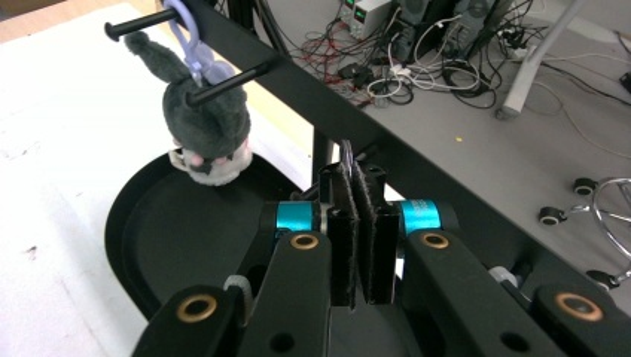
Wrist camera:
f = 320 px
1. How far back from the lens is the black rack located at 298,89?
~143mm
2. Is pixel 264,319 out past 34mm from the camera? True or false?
true
